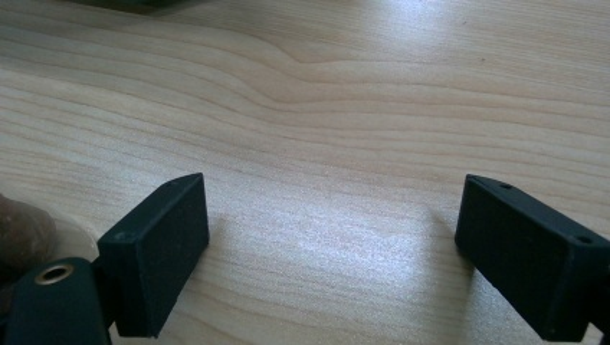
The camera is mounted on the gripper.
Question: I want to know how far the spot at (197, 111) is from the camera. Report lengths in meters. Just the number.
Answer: 0.163

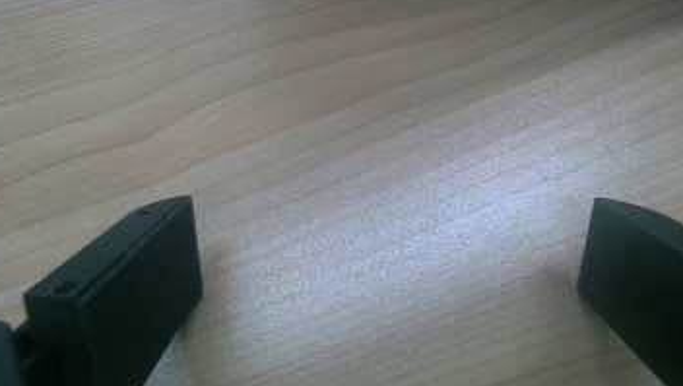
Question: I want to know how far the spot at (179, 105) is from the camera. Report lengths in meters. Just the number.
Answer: 0.152

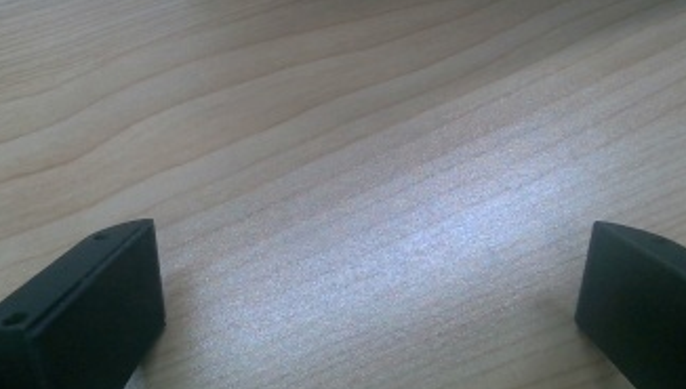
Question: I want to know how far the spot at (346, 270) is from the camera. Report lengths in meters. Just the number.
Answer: 0.126

